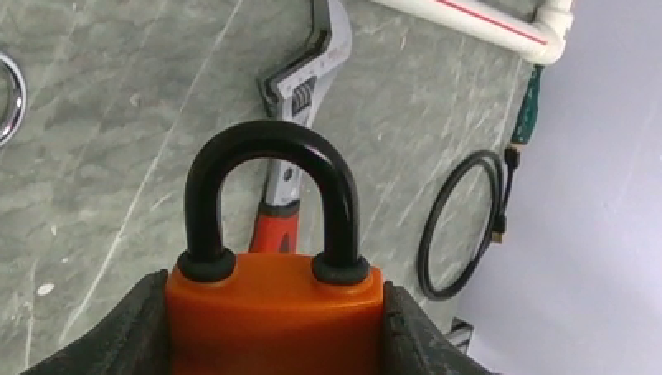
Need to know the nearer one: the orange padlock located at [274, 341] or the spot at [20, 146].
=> The orange padlock located at [274, 341]
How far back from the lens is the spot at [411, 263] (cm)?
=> Approximately 63 centimetres
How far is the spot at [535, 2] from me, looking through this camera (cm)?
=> Approximately 66 centimetres
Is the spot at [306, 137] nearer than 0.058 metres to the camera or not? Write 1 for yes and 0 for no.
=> 0
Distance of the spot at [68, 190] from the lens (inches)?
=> Approximately 12 inches
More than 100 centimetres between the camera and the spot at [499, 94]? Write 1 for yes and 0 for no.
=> 0
